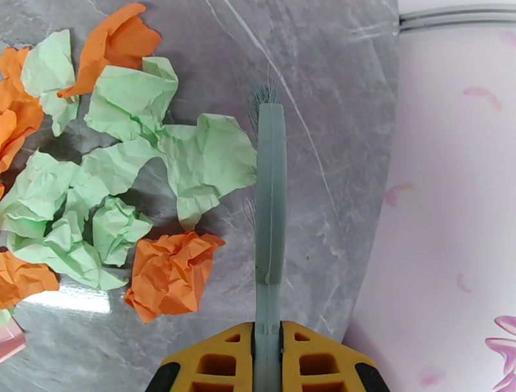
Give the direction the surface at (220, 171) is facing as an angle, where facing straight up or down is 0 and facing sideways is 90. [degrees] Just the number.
5
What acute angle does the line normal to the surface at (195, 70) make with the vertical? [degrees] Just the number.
0
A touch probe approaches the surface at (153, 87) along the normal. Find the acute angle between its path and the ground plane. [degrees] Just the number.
67
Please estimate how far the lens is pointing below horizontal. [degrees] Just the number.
56
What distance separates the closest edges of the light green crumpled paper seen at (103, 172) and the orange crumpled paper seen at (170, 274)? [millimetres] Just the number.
39
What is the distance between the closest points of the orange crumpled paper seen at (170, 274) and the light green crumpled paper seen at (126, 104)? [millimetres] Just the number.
73
